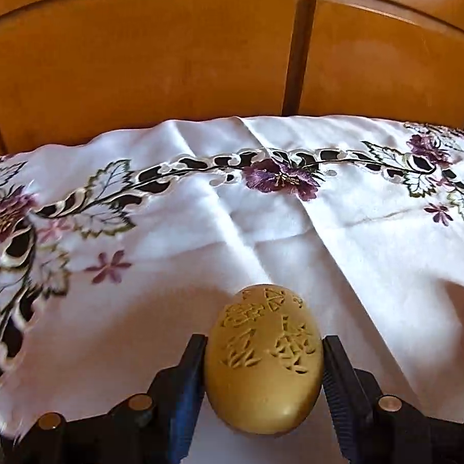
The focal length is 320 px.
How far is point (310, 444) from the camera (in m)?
0.120
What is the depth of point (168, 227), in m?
0.194
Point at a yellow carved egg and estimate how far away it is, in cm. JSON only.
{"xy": [263, 360], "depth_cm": 9.3}
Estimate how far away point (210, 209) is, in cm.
21.0
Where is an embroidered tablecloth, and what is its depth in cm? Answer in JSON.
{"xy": [368, 261], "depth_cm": 19.9}
